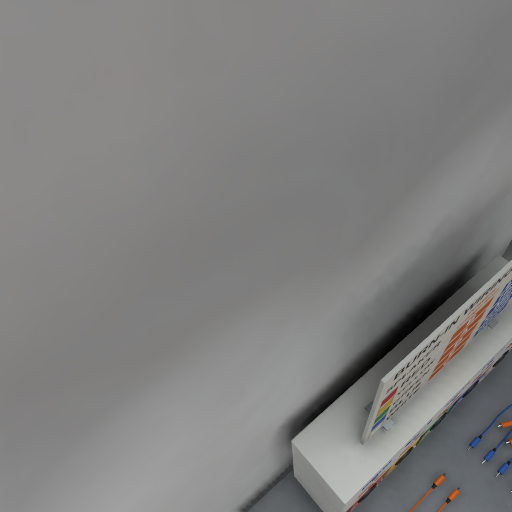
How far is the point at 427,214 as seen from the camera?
690 mm

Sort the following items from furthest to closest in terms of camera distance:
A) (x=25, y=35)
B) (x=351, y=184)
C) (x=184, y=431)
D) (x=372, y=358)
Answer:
(x=372, y=358)
(x=184, y=431)
(x=351, y=184)
(x=25, y=35)

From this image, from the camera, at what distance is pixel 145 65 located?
0.26 meters

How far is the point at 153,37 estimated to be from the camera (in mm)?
248

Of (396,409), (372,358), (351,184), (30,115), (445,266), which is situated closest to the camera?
(30,115)

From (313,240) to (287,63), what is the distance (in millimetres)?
220

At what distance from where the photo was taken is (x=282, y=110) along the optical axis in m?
0.35

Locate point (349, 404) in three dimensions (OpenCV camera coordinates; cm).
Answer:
(17.2, 27.3, 89.9)

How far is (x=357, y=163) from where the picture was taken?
467mm

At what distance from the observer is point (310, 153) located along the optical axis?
1.327ft

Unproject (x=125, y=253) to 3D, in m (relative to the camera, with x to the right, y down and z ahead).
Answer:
(-0.089, -0.002, 0.334)

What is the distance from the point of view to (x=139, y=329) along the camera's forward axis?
0.40m

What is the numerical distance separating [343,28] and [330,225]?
0.708 feet

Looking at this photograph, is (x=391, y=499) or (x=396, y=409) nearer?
(x=396, y=409)

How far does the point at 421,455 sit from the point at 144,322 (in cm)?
95.3

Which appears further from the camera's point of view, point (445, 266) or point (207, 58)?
point (445, 266)

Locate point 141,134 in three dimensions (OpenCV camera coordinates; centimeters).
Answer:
(-6.6, -7.0, 28.0)

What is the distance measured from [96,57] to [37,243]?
0.11 m

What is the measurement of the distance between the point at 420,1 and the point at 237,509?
1.06m

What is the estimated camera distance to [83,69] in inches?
9.22

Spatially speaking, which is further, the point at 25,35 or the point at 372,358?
the point at 372,358

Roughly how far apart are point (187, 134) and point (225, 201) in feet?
0.25

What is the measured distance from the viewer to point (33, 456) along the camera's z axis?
416mm
